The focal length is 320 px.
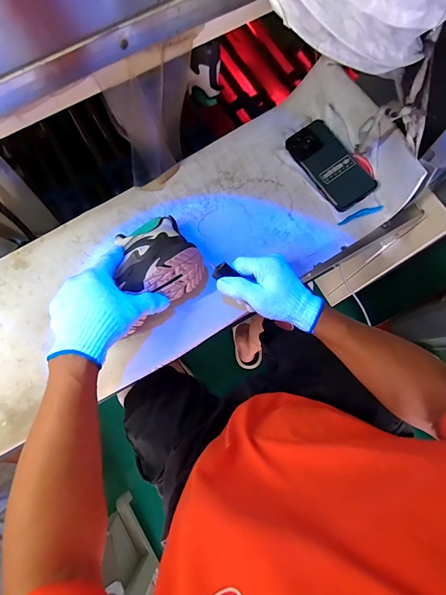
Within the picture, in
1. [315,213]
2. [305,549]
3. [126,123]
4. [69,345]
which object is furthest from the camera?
[315,213]

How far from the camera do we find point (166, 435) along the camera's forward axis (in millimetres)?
589

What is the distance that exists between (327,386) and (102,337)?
1.375 ft

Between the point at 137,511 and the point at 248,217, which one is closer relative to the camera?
the point at 248,217

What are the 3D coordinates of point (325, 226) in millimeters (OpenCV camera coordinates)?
(175, -121, 555)

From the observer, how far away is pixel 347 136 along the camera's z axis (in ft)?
1.857

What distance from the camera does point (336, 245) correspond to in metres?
0.548

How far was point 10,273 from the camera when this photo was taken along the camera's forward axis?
1.820 ft

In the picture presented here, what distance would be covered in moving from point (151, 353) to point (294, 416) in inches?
9.53

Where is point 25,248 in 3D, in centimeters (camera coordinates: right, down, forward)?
(-34.3, -8.5, 56.2)

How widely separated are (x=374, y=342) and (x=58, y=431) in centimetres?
39.9

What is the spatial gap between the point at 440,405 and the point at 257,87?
64.5 cm

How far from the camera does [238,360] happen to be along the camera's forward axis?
1.215m

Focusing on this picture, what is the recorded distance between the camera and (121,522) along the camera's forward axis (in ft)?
3.400

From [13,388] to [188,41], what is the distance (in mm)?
555

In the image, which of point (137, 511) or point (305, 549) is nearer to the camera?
point (305, 549)

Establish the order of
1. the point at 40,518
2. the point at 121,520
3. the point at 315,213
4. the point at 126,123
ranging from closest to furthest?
1. the point at 40,518
2. the point at 126,123
3. the point at 315,213
4. the point at 121,520

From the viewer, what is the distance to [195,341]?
1.727 ft

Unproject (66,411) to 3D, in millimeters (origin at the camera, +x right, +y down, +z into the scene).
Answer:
(-169, 123, 351)

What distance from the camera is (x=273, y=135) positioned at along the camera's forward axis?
589 millimetres

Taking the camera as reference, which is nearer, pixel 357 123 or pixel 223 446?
pixel 223 446

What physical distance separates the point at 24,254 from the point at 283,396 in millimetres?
513

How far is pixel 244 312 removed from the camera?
0.524m
